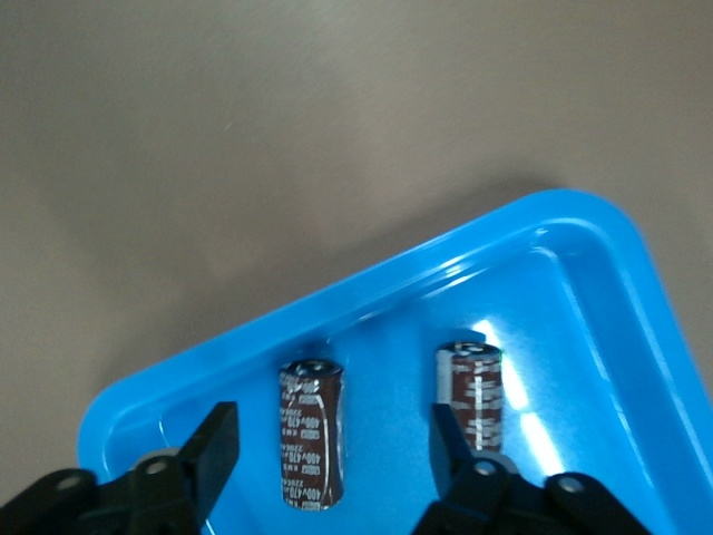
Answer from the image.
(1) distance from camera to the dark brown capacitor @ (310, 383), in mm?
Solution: Looks like 183 millimeters.
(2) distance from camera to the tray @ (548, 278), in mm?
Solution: Looks like 203 millimeters.
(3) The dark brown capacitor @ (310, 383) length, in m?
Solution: I make the dark brown capacitor @ (310, 383) about 0.07 meters.
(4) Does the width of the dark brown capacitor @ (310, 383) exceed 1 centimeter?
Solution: Yes.
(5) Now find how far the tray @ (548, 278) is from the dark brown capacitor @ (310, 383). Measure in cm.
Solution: The distance is about 12 centimeters.
